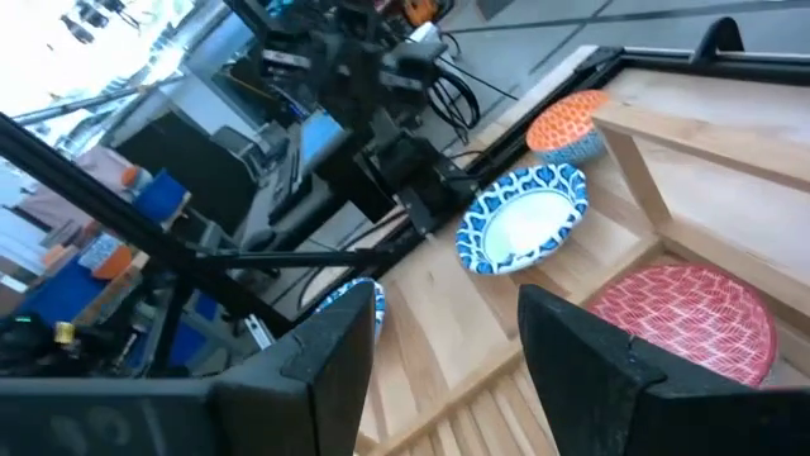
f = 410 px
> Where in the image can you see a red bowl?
(685, 322)
